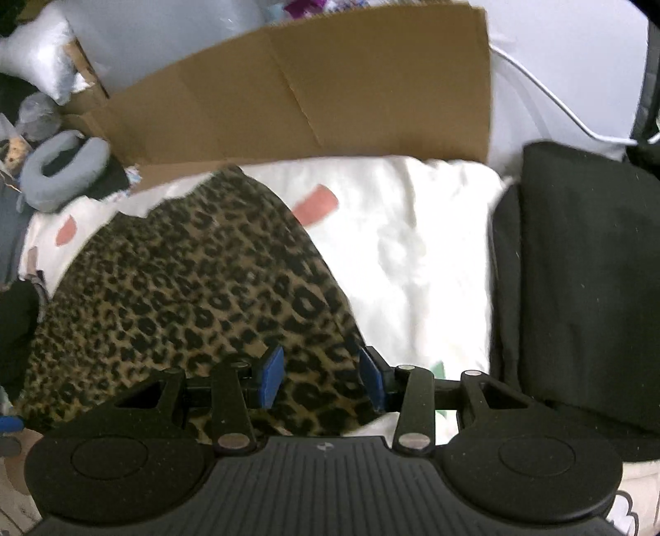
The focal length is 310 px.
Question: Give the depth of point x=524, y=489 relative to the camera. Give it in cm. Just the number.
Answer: 3.6

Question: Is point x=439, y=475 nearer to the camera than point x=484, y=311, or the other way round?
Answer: point x=439, y=475

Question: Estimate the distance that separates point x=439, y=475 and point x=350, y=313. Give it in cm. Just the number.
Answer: 19.3

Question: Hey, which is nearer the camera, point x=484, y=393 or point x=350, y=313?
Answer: point x=484, y=393

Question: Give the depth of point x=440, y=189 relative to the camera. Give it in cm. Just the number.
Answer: 29.2

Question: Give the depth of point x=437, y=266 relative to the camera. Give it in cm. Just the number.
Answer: 25.4

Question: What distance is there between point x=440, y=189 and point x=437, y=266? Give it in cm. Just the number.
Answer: 9.3

